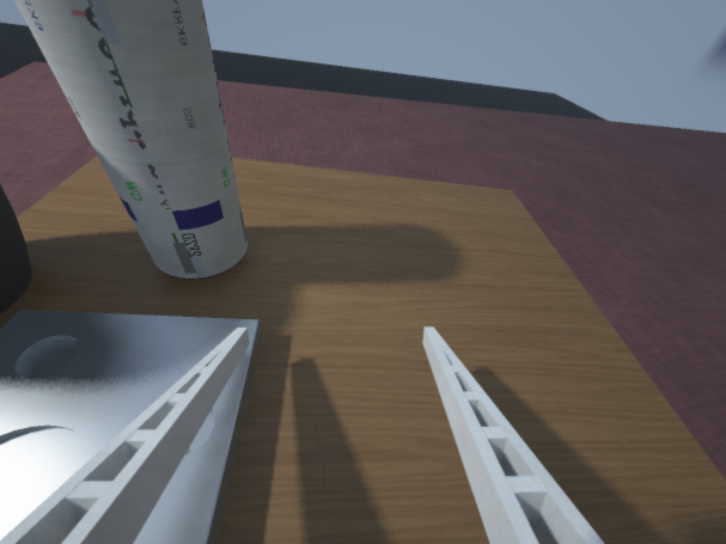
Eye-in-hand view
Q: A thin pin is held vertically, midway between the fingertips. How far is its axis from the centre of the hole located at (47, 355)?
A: About 11 cm.
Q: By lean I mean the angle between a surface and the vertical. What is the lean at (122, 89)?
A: About 0 degrees.
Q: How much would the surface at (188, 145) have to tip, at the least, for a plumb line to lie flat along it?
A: About 0 degrees.
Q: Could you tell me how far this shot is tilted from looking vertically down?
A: About 44 degrees.
